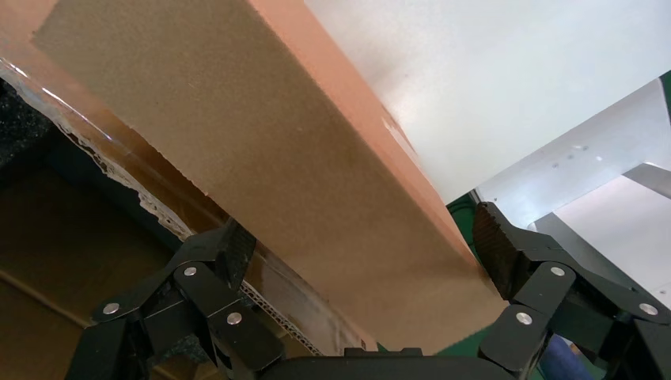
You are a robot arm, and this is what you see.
Please identify which of point (51, 185) and point (32, 320) is nearest the camera.
point (32, 320)
Tell me the distance from the viewpoint to point (99, 290).
406 millimeters
How far away does point (43, 161) sit from the point where this was shot?
400 millimeters
